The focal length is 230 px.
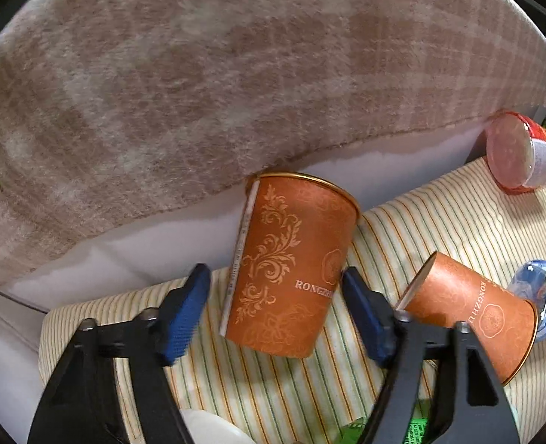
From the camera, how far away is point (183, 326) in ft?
0.239

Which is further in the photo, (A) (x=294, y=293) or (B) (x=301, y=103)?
(A) (x=294, y=293)

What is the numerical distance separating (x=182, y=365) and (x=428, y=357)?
14.2 centimetres

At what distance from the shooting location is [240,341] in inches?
3.52

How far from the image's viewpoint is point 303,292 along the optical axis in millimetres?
90

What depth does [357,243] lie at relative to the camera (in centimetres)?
14.7

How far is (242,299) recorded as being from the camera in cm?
9.4

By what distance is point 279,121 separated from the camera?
0.210 feet

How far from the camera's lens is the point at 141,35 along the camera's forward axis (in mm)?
29

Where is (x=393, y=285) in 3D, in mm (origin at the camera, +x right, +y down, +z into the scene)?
(77, 41, 130)

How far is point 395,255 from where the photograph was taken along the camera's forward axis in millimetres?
140

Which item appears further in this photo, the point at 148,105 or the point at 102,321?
the point at 102,321

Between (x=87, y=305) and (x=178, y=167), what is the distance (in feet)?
0.587

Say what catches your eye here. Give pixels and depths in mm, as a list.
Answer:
- orange paper cup (291, 265): 89 mm
- plaid blanket (235, 85): 49 mm

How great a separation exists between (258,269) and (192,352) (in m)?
0.091

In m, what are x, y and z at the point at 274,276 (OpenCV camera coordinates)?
(0.001, 0.022, 0.090)

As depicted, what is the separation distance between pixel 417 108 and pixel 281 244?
81 millimetres

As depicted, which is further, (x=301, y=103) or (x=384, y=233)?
(x=384, y=233)
